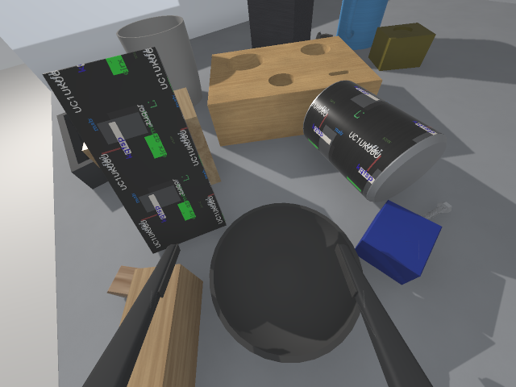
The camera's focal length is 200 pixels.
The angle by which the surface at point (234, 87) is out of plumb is 90 deg.
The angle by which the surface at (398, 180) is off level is 90 deg.
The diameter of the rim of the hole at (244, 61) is 55mm.
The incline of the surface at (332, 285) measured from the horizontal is 40 deg.
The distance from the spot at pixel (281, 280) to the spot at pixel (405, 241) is 97mm.
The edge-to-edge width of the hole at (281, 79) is 32mm.
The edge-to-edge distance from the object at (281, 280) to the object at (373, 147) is 43mm.
